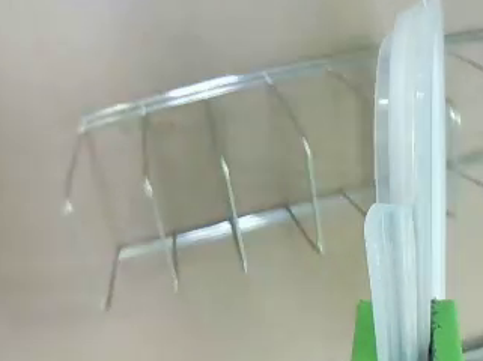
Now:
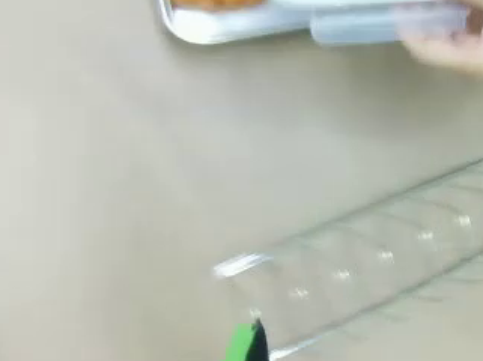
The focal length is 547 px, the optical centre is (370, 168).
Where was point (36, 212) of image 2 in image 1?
out of view
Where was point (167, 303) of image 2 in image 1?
[7, 157]
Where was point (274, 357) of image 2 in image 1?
[145, 252]
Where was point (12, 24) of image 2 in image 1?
out of view
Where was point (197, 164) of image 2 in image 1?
out of view
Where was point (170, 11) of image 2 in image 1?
out of view
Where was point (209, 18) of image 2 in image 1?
out of view
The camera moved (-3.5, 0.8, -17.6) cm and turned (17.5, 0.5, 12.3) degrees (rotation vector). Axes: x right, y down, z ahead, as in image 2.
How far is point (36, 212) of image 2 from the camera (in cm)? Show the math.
Same point in image 1: out of view, so can't triangulate
Depth: about 39.6 cm
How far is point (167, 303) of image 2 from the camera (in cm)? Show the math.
Same point in image 1: (7, 157)
Lens distortion: too large to triangulate
Depth: about 43.6 cm
